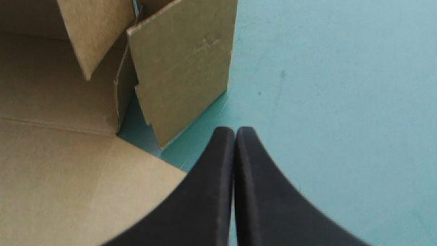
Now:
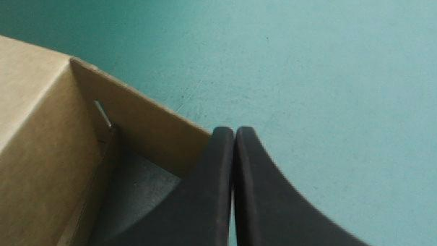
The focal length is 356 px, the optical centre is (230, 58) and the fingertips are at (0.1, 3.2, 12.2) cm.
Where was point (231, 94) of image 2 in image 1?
[241, 21]
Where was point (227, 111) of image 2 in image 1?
[238, 33]
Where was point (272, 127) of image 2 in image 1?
[276, 43]
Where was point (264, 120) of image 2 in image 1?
[269, 38]
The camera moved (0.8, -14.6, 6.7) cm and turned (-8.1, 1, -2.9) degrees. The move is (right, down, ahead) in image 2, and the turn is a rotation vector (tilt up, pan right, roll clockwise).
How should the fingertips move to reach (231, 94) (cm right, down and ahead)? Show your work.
Same point in image 1: (241, 21)
Lens distortion: small
Without the rotation = (241, 21) rotated by (8.1, -1, 2.9) degrees = (238, -30)
Disparity in y = -30 - 94 = -124 px
Pixels from centre = -30 - 58 = -88 px
Depth = (focal length × move down - pixels from centre × move ahead) / disparity = (356 × (-14.6) - (-88) × 6.7) / (-124) = (-5197.6 - (-589.6)) / (-124) = -4608 / (-124) = 37.2 cm
Right of the camera = (x - centre x) × depth / focal length = (231 - 230) × 37.2 / 356 = 0.1 cm
Down from the camera = (y - centre y) × depth / focal length = (94 - 58) × 37.2 / 356 = 3.8 cm
Offset = (right, down, depth) - fingertips = (0.1, 3.8, 37.2) - (0.1, 3.2, 12.2) = (0.0, 0.6, 25.0) cm
Between the fingers? no
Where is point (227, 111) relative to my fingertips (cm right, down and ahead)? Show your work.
Same point in image 1: (238, 33)
Lens distortion: small
Without the rotation = (238, 33) rotated by (8.1, -1, 2.9) degrees = (234, -18)
Disparity in y = -18 - 111 = -129 px
Pixels from centre = -18 - 58 = -76 px
Depth = (focal length × move down - pixels from centre × move ahead) / disparity = (356 × (-14.6) - (-76) × 6.7) / (-129) = (-5197.6 - (-509.2)) / (-129) = -4688.4 / (-129) = 36.3 cm
Right of the camera = (x - centre x) × depth / focal length = (227 - 230) × 36.3 / 356 = -0.3 cm
Down from the camera = (y - centre y) × depth / focal length = (111 - 58) × 36.3 / 356 = 5.4 cm
Offset = (right, down, depth) - fingertips = (-0.3, 5.4, 36.3) - (0.1, 3.2, 12.2) = (-0.4, 2.2, 24.1) cm
Between the fingers? no
